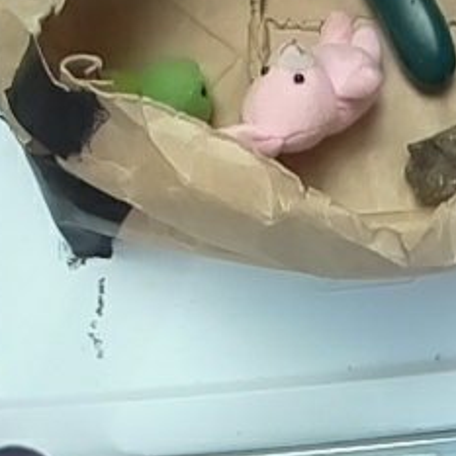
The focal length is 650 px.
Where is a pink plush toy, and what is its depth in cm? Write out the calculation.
Location: (312, 94)
Edge pixels: (275, 57), (345, 126)
Span in the image = √((345 - 275)² + (126 - 57)²) = 98 px
Actual span ≈ 4.0 cm
Distance from the camera = focal length · actual span / span in the image = 650 · 4.0 / 98 = 26.5 cm
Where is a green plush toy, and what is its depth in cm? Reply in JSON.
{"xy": [177, 83], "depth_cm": 27.1}
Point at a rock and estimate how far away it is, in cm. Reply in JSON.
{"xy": [445, 161], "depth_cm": 27.5}
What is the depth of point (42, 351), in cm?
29.6
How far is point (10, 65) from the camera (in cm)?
18.4
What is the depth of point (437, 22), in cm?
28.2
